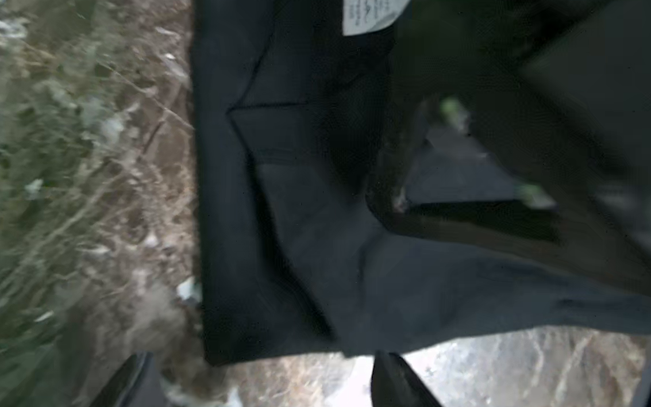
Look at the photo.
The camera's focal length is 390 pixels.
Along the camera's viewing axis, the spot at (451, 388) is seven inches out.
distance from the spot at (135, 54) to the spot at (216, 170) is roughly three inches
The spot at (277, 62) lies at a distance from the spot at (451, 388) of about six inches.
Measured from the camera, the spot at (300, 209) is seven inches away.
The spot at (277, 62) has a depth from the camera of seven inches.
